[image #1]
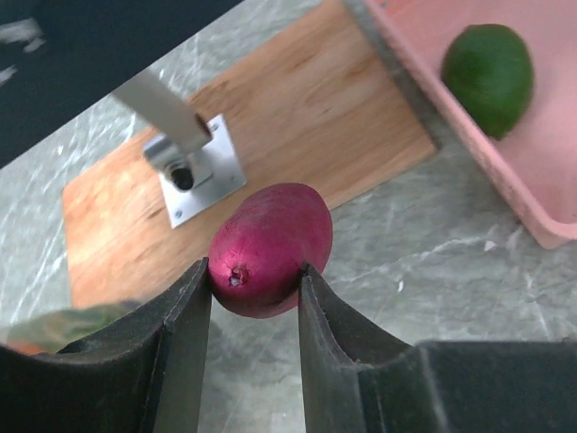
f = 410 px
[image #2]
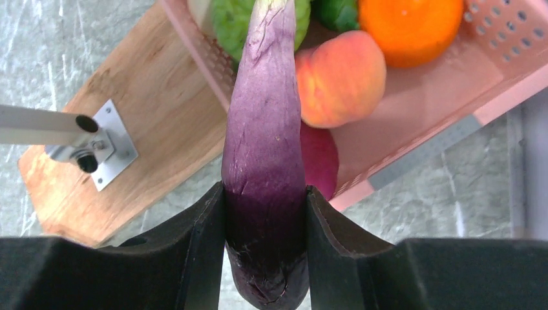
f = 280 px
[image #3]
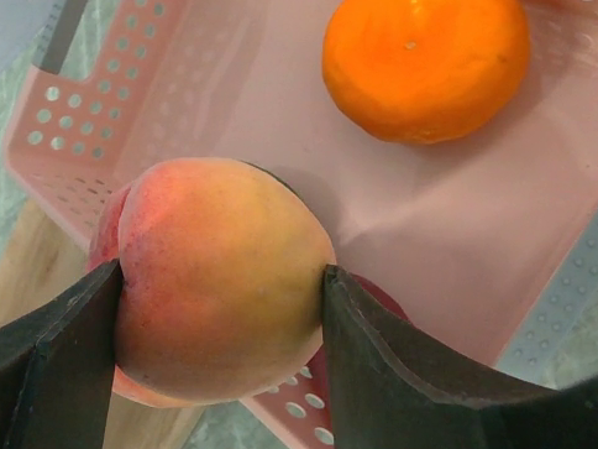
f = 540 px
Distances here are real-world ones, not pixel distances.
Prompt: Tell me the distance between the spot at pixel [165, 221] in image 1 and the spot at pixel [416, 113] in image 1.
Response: 28.5 cm

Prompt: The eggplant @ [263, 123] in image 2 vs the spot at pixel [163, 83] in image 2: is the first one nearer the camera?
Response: yes

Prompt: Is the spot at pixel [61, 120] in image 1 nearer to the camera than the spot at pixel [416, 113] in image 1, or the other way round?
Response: the spot at pixel [61, 120] in image 1

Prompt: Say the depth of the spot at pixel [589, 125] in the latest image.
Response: 23.6 cm

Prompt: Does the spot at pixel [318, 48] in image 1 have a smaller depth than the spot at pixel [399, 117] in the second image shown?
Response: no

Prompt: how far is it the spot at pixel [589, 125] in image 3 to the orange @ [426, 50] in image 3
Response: 7.9 cm

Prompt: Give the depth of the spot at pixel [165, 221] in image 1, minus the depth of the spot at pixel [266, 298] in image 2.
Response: 32.7 cm

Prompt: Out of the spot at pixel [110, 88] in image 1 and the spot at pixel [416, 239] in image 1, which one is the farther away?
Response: the spot at pixel [416, 239] in image 1

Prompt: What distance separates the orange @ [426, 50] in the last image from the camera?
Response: 21.7 cm

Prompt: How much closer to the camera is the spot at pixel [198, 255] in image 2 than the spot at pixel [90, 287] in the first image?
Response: 40.1 cm

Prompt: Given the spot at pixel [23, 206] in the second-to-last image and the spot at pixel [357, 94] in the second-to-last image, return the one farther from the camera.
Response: the spot at pixel [23, 206] in the second-to-last image

